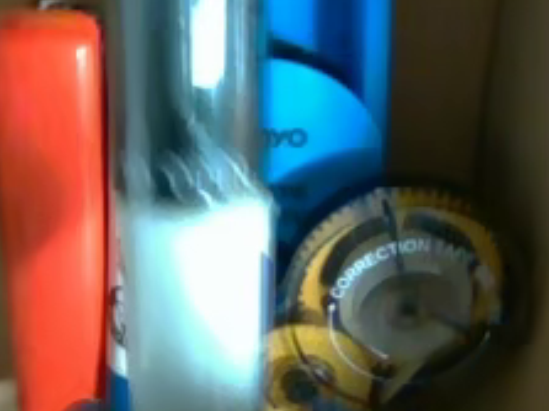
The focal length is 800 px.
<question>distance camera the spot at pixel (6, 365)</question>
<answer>Approximately 20.3 centimeters.</answer>
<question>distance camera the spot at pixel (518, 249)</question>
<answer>Approximately 15.8 centimeters.</answer>
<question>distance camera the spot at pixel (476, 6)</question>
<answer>Approximately 17.4 centimeters.</answer>
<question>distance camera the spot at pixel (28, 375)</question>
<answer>Approximately 16.3 centimeters.</answer>
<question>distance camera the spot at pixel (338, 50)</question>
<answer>Approximately 15.8 centimeters.</answer>
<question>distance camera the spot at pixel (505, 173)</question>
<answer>Approximately 17.2 centimeters.</answer>
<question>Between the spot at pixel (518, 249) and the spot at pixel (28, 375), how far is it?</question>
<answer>Best guess: 10.1 centimeters.</answer>
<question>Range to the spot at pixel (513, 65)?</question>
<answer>Close to 16.7 centimeters.</answer>
